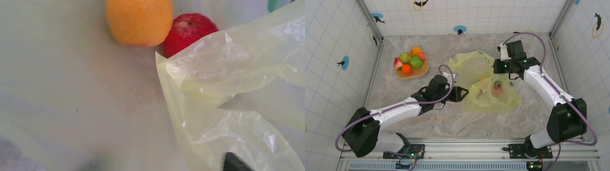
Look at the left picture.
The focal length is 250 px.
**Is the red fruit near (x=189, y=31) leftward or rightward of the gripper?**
right

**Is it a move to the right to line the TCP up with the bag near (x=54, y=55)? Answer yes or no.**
No

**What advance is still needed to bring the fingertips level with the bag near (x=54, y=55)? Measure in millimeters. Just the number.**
134

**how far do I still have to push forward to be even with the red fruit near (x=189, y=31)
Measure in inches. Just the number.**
7.4

